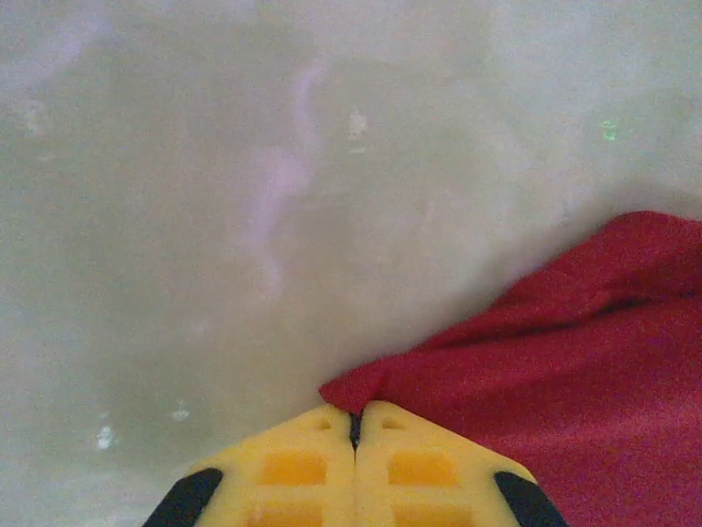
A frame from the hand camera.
Operator: What is the depth value of the surface at <525, 322>?
[A] 9.5 centimeters [B] 17.7 centimeters
Robot: A
Operator: I'd like the distance from the camera to the surface at <305, 110>.
[A] 7.0 centimeters [B] 13.7 centimeters
Robot: A
Operator: Camera-to-surface at <235, 371> range?
[A] 8.3 centimeters [B] 12.6 centimeters
Robot: A
Operator: The surface at <517, 194> — depth?
[A] 8.6 centimeters [B] 4.4 centimeters
Robot: A
Operator: The surface at <534, 292> is how far from the camera?
[A] 3.1 centimeters [B] 5.4 centimeters [C] 9.5 centimeters [D] 16.5 centimeters
Robot: C
Operator: Say the depth of the surface at <41, 322>.
[A] 7.1 centimeters [B] 3.7 centimeters [C] 1.9 centimeters [D] 1.0 centimeters
Robot: A
